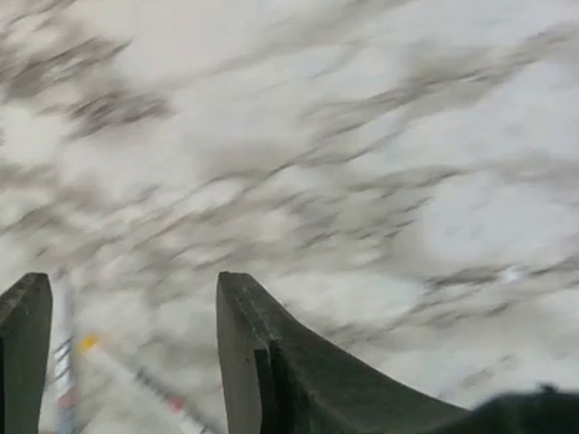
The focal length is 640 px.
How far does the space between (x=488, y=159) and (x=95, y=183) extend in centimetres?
20.8

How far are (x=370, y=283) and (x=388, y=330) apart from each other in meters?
0.023

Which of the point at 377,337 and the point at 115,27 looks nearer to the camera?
the point at 377,337

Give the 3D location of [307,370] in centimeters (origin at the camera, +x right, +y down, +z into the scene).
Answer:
(0.2, 2.1, 9.0)

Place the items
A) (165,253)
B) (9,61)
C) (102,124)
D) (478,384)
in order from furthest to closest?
(9,61) → (102,124) → (165,253) → (478,384)

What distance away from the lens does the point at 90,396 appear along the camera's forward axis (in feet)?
1.119

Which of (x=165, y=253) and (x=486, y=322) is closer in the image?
(x=486, y=322)

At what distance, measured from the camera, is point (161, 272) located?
0.342m

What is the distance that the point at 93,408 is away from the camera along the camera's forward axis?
340 millimetres

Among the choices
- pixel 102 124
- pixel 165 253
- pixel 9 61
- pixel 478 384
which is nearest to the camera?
pixel 478 384

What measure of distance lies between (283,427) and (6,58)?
0.384 meters

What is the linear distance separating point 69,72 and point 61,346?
0.167 metres

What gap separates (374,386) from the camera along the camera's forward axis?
85 millimetres

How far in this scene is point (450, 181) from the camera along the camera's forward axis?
313 mm

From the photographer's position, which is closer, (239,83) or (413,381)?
(413,381)

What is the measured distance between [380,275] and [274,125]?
9.3 cm

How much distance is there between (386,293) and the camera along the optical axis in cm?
31.2

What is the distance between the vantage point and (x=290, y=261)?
1.068ft

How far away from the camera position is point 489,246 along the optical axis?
30.5cm

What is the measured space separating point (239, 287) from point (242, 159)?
0.214 m

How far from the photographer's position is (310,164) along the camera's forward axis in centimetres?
33.1

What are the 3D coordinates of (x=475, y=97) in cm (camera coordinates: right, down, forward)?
(8.4, -5.6, 31.6)

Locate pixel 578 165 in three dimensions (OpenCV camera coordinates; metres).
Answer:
(0.121, -0.022, 0.301)
